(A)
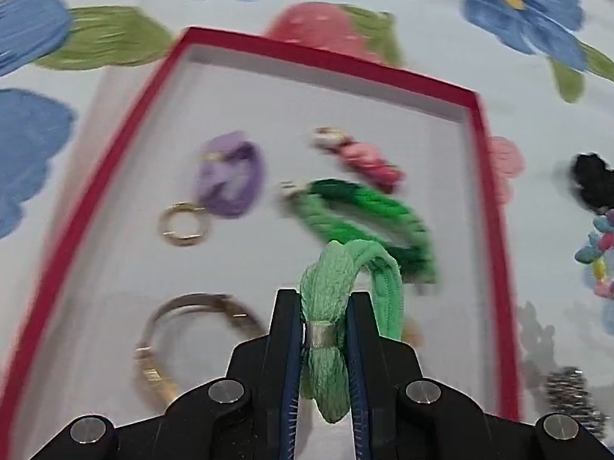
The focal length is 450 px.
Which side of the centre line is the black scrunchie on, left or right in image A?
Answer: right
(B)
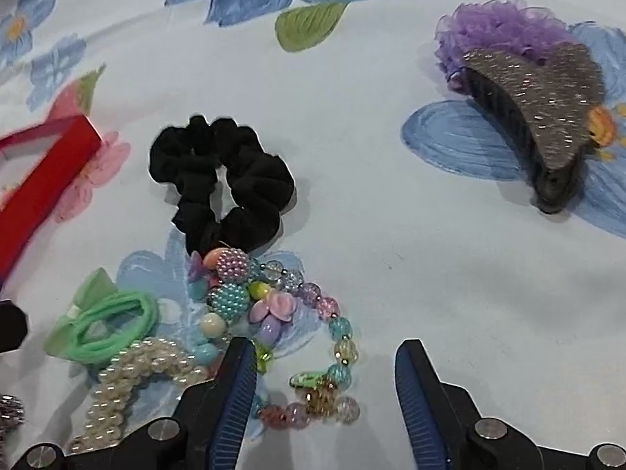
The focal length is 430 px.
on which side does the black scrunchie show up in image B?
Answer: left
